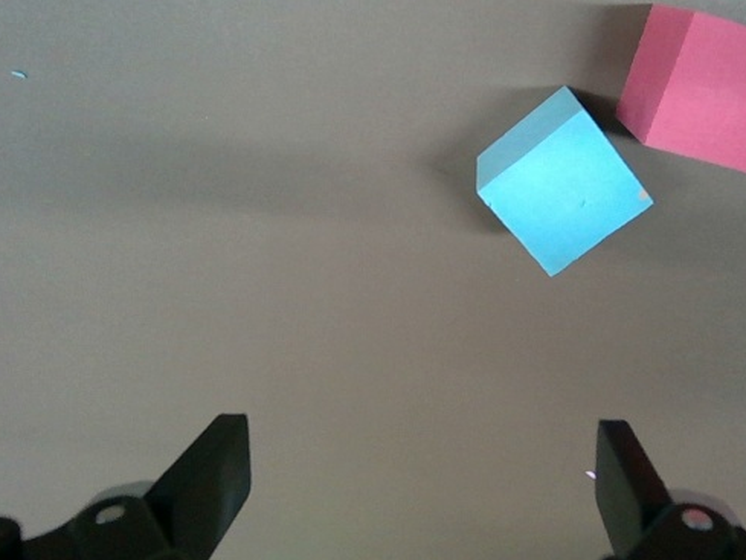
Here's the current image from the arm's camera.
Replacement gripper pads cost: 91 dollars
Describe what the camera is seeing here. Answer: Two coloured blocks, one light blue and one pink, sit near the upper right on a plain greyish-brown surface. Two gripper fingers reach in from the bottom corners, and a couple of tiny specks lie on the surface.
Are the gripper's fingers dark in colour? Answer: Yes, they're black.
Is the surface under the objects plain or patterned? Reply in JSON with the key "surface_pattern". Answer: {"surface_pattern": "plain"}
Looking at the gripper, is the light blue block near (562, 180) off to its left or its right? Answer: Right
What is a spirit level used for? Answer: A spirit level is used to check whether a surface is perfectly horizontal or vertical.
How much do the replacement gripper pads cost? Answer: The replacement gripper pads cost 91 dollars.
